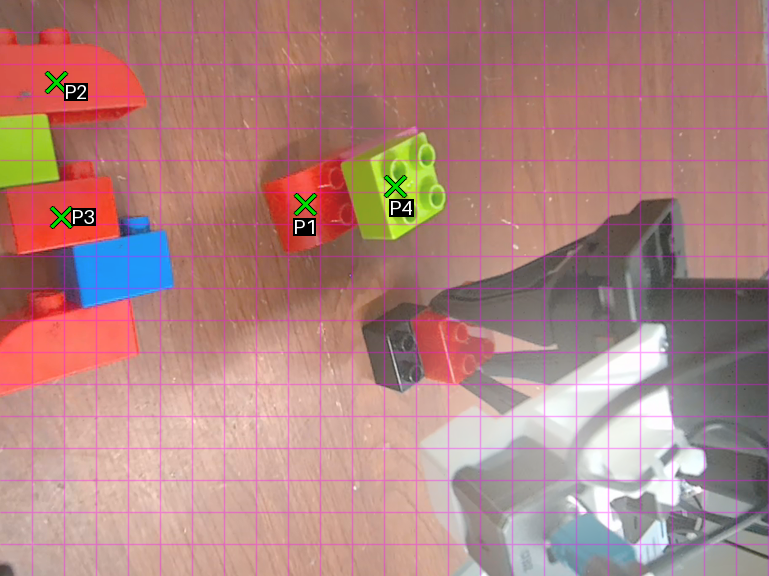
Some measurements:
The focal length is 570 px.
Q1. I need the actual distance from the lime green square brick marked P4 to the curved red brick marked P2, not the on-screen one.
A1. About 12.4 cm, straight-line.

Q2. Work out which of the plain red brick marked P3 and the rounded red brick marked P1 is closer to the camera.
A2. The plain red brick, I think.

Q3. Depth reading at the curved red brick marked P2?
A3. 17.5 cm.

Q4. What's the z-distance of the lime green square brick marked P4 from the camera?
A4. The lime green square brick marked P4 sits about 22.2 cm away.

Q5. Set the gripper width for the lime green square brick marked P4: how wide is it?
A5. Around 3.6 cm across.

